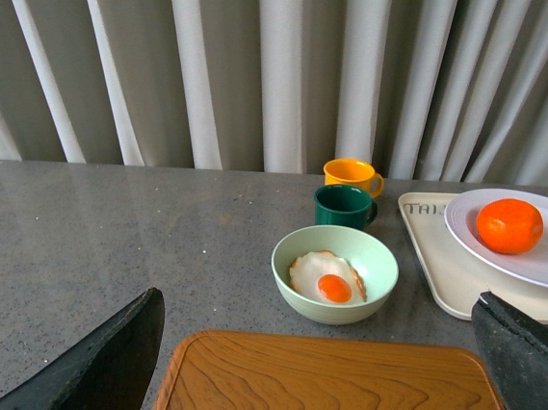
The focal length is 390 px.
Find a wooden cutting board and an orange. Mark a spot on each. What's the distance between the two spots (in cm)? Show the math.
Wooden cutting board: at (237, 388), depth ≈ 31.9 cm
Orange: at (508, 224), depth ≈ 47.1 cm
Gap in the image plane ≈ 34.5 cm
Depth gap = 47.1 − 31.9 = 15.2 cm
Straight-line distance = √(gap in the image plane² + depth gap²) = √(34.5² + 15.2²) = 37.7 cm
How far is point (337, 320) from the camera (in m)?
0.36
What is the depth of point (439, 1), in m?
0.52
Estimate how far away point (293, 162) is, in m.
0.68
